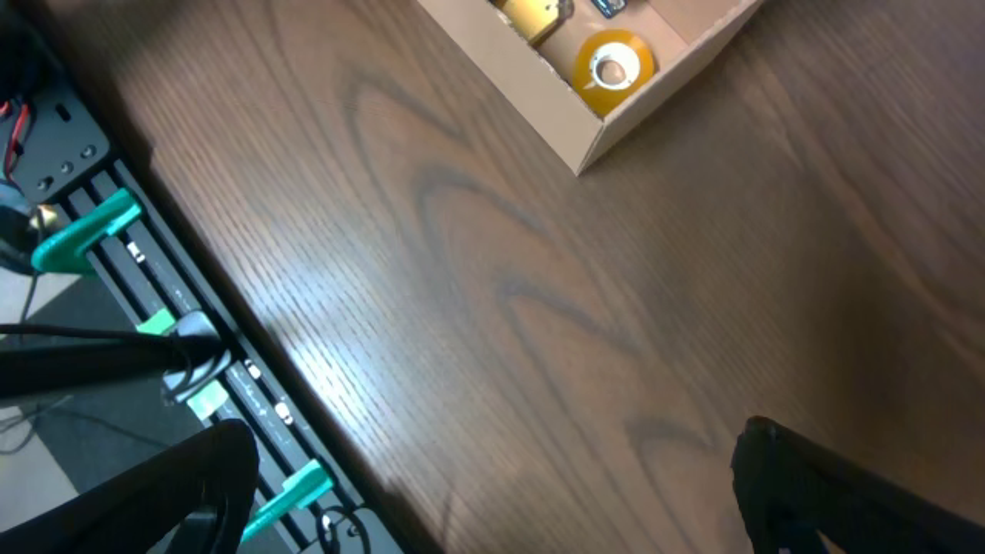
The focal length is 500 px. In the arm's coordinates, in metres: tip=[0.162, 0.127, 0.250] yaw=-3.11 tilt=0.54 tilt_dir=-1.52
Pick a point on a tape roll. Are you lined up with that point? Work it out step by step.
Tape roll: at (613, 63)
Where the gripper would land: (493, 364)
Gap right in the picture: about 0.084 m
Gap up in the picture: about 0.215 m
Picture right, in the arm's axes = (cos(yaw), sin(yaw)) = (cos(-3.11), sin(-3.11)) = (-1.000, -0.032)
Picture up, in the arm's axes = (-sin(yaw), cos(yaw)) = (0.032, -1.000)
Move = gap right * picture right + gap up * picture up = 0.084 * (-1.000, -0.032) + 0.215 * (0.032, -1.000) = (-0.077, -0.218) m
Target = tip + move = (0.162, 0.127) + (-0.077, -0.218) = (0.085, -0.091) m
Distance to move = sqrt((-0.077)^2 + (-0.218)^2) = 0.231 m
Lined up (within 0.02 m)? 0.231 >= 0.02, so no
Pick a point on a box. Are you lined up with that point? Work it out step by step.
Box: at (520, 63)
Where the gripper would land: (493, 364)
Gap right in the picture: about 0.015 m
Gap up in the picture: about 0.181 m
Picture right, in the arm's axes = (cos(yaw), sin(yaw)) = (cos(-3.11), sin(-3.11)) = (-1.000, -0.032)
Picture up, in the arm's axes = (-sin(yaw), cos(yaw)) = (0.032, -1.000)
Move = gap right * picture right + gap up * picture up = 0.015 * (-1.000, -0.032) + 0.181 * (0.032, -1.000) = (-0.009, -0.181) m
Target = tip + move = (0.162, 0.127) + (-0.009, -0.181) = (0.153, -0.054) m
Distance to move = sqrt((-0.009)^2 + (-0.181)^2) = 0.181 m
Lined up (within 0.02 m)? 0.181 >= 0.02, so no
